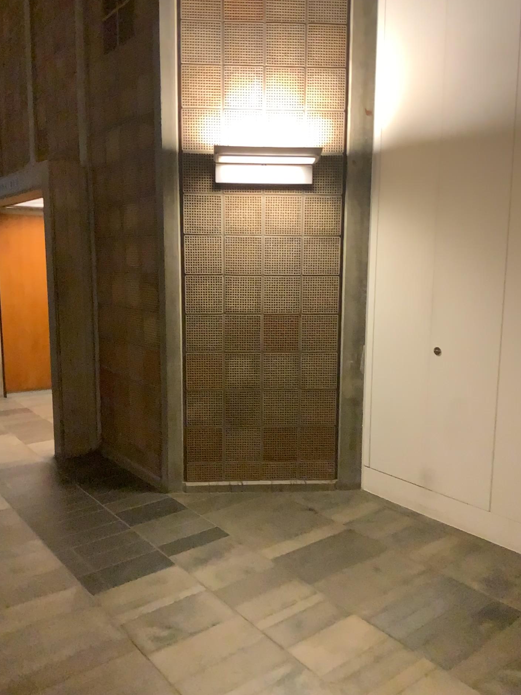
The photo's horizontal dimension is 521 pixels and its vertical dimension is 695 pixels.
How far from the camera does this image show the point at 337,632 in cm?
244

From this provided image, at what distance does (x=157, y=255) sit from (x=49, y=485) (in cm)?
172

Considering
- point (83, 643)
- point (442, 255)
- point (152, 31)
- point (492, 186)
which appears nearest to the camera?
point (83, 643)

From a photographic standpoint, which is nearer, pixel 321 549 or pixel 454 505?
pixel 321 549

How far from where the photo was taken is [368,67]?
3.59m

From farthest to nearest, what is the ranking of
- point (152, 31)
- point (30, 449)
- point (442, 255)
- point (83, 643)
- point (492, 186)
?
point (30, 449) > point (152, 31) > point (442, 255) > point (492, 186) > point (83, 643)

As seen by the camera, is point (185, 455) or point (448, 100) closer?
point (448, 100)

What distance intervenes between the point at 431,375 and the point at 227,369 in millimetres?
1293

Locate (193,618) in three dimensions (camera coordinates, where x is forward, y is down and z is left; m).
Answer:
(2.53, 1.16, 0.29)

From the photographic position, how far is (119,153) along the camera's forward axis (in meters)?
4.19

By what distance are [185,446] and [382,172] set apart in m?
2.17

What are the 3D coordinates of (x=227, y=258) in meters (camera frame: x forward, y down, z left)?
(3.76, -0.57, 0.21)

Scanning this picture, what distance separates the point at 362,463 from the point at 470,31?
2635 millimetres

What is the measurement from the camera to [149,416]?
408cm

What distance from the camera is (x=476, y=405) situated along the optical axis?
10.7ft

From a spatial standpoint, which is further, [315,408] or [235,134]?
[315,408]

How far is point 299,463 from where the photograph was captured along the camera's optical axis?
4.00 metres

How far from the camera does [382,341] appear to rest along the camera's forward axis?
3779 mm

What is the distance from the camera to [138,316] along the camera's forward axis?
4.14 metres

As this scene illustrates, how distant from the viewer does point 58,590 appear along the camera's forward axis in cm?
273

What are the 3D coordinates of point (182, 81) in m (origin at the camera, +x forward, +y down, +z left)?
(3.57, -1.62, 0.47)

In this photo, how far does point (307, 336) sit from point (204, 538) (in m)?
1.42

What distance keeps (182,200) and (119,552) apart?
2.09 metres
